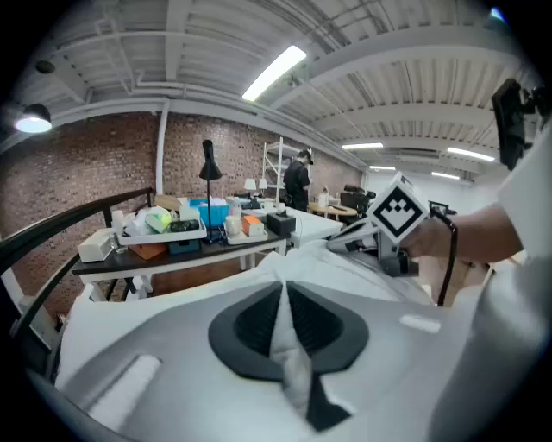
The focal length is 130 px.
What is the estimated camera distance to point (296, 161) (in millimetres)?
1735

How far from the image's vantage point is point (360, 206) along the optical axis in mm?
3182

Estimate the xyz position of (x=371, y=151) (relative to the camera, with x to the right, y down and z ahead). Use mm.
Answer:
(3738, -2749, 4356)

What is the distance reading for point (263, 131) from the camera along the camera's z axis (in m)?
2.75

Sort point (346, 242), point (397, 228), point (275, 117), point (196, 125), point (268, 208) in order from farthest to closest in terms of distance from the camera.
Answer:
point (275, 117)
point (196, 125)
point (268, 208)
point (346, 242)
point (397, 228)

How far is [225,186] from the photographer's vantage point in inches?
100.64

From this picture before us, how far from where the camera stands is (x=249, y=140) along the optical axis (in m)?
2.62

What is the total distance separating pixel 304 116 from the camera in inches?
117.21

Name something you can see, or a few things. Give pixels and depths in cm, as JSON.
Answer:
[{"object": "person", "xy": [297, 177], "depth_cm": 168.1}]

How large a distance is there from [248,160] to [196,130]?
123.2 cm

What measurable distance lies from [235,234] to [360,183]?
773.0cm

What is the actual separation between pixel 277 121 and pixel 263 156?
39.44 inches

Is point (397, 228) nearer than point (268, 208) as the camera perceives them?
Yes

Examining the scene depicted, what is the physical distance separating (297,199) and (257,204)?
0.63m

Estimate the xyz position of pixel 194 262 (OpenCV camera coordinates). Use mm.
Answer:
(-385, 196, 514)

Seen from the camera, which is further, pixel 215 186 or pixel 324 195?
pixel 215 186

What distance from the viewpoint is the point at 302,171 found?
1621 mm

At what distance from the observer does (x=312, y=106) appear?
2444 mm
